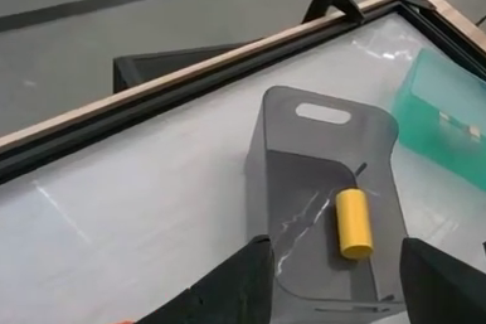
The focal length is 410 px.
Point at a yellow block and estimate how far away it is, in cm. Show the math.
Position in the image: (354, 222)
Edges: (349, 188), (357, 260)
Span in the image = √((357 - 349)² + (260 - 188)²) = 72 px
Physical span ≈ 6.9 cm
Distance = focal length × physical span / span in the image = 410 × 6.9 / 72 = 39.3 cm
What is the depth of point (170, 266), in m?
0.33
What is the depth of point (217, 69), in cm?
44.7
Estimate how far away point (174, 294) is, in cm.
31.5
